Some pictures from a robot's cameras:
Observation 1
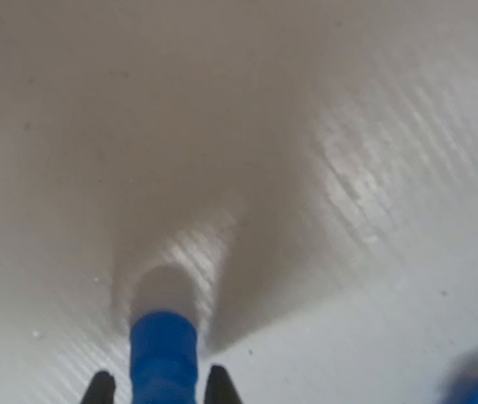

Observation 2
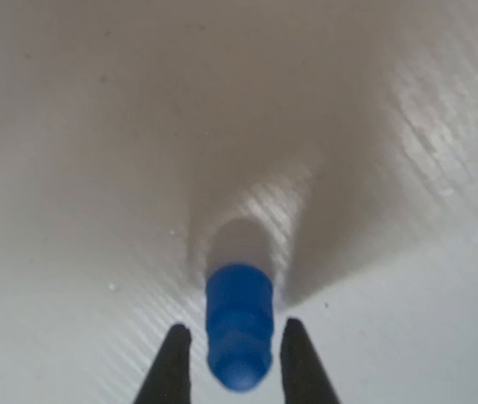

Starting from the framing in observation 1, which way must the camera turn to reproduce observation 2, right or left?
left
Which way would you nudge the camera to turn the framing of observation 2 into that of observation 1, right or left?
right
